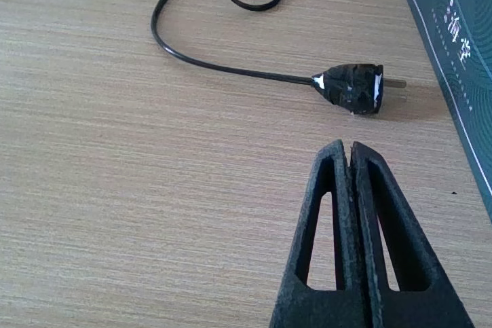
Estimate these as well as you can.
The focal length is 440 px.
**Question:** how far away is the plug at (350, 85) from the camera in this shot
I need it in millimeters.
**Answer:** 269 millimeters

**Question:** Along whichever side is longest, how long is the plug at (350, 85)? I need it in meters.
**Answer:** 0.041 meters

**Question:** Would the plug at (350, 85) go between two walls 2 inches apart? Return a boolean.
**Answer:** True

